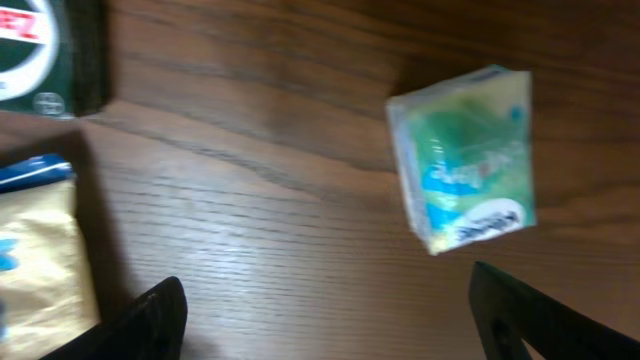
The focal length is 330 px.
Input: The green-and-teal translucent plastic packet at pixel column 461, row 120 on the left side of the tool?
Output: No
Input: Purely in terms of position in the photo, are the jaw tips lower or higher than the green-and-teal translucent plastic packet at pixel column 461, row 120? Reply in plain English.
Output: In the photo, the jaw tips appear lower than the green-and-teal translucent plastic packet at pixel column 461, row 120.
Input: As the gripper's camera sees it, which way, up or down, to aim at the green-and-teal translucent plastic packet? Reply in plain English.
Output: Go up.
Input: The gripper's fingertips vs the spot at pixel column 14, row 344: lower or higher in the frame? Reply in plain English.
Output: The gripper's fingertips are higher in the frame.
